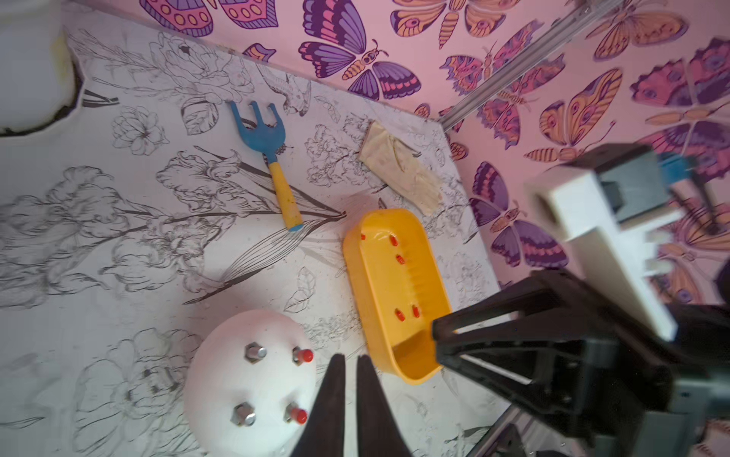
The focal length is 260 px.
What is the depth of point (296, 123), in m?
0.47
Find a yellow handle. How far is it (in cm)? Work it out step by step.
Pixel: (287, 203)
Endpoints: (274, 162), (296, 229)
Size in the image = sqrt((296 - 274)^2 + (229 - 162)^2) = 71 px
True size ≈ 10.3 cm
Depth = focal length * true size / size in the image = 260 * 10.3 / 71 = 37.7 cm
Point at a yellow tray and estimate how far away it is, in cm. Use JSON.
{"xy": [391, 286], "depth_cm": 47.0}
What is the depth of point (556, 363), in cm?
14.5
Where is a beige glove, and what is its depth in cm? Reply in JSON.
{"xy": [386, 156], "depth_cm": 58.6}
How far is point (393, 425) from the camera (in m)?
0.06
